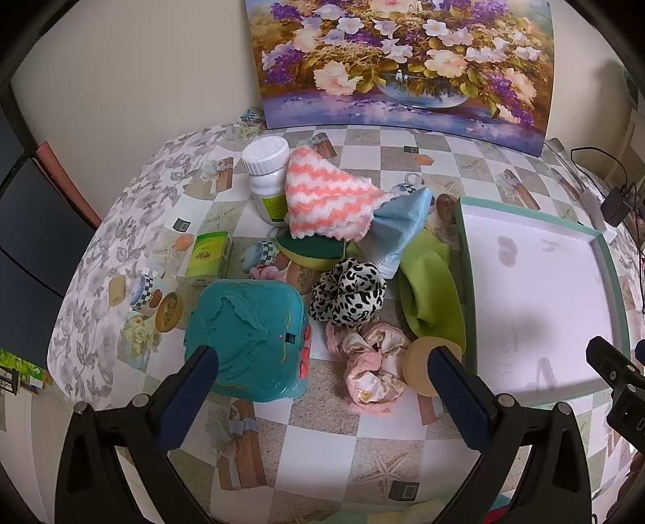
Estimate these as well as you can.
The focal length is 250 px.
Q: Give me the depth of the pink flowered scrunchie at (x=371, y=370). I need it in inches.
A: 7.5
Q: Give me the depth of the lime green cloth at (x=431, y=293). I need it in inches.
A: 7.7
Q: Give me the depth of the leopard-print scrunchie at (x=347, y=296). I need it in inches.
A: 6.7
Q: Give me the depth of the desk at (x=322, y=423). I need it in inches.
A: 7.5
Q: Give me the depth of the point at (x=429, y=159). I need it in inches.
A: 13.1
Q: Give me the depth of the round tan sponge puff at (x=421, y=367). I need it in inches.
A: 7.0
